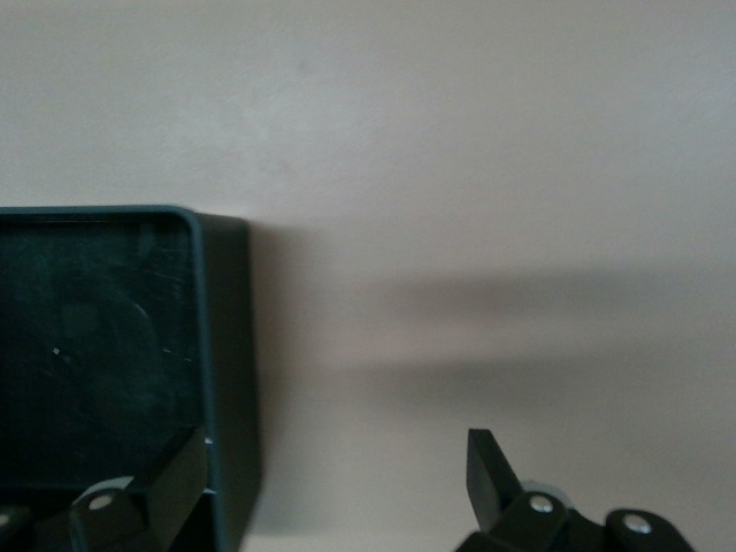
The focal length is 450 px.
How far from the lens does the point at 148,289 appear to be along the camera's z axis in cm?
32.9

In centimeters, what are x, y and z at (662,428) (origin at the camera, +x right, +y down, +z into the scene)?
(21.6, 11.1, 32.6)

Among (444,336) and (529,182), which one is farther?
(444,336)

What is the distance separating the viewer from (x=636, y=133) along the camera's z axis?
0.971 ft

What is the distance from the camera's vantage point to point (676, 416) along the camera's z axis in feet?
1.06

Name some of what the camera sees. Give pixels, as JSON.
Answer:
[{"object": "box wall", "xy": [230, 345]}]

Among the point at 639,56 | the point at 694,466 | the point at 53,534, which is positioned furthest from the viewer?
the point at 694,466

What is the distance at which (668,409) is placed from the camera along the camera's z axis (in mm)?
323

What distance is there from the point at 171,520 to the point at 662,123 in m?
0.35

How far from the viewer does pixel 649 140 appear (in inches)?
11.65

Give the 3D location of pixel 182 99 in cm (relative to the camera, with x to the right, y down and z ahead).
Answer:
(-13.3, -12.6, 31.2)

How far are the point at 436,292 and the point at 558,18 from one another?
19.8cm

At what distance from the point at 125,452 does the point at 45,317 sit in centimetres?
12.2

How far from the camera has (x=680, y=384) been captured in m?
0.32

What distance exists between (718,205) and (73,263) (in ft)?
1.51

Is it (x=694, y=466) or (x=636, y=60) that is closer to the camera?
(x=636, y=60)

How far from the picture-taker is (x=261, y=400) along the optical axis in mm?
343

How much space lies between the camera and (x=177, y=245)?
1.058 ft
